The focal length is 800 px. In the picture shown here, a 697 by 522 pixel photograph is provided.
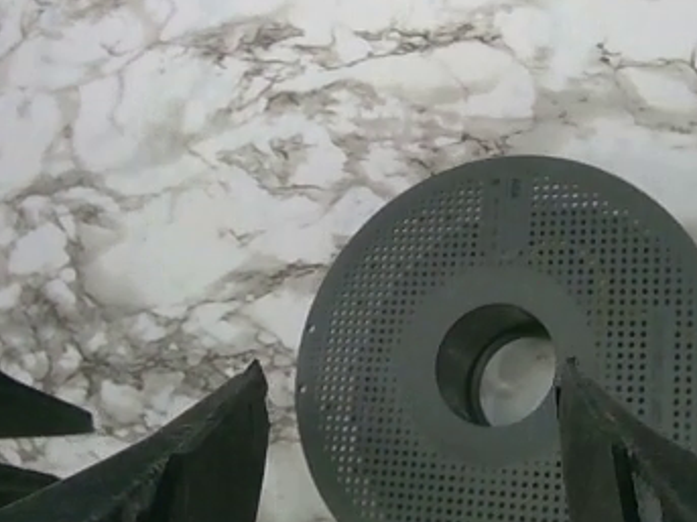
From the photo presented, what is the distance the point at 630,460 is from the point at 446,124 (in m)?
0.398

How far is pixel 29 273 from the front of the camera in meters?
0.601

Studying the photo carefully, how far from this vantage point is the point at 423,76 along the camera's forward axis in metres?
0.495

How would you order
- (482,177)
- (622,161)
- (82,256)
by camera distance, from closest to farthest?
(482,177) < (622,161) < (82,256)

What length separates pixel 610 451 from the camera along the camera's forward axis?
0.323 ft

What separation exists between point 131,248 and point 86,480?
18.89 inches

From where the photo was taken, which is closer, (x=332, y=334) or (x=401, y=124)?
(x=332, y=334)

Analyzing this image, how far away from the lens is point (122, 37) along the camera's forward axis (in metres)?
0.638

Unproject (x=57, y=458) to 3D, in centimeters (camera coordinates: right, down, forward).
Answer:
(-18.6, 12.8, 53.5)

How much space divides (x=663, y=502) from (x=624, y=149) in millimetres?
367

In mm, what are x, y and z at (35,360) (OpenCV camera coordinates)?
(-212, 69, 571)

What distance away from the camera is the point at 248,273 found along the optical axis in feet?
1.671

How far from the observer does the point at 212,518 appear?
11.4 centimetres

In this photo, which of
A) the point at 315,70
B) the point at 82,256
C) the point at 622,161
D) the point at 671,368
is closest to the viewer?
the point at 671,368

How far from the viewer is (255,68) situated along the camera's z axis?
564 mm

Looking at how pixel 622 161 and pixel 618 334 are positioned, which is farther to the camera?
pixel 622 161

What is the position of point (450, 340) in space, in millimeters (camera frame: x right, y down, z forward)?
(47, 37, 367)

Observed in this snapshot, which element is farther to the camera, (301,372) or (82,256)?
(82,256)

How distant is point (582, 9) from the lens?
0.458 meters

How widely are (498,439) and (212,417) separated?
23.6 cm

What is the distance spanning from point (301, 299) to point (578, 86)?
0.668 feet

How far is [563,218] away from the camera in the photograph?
35.0 cm
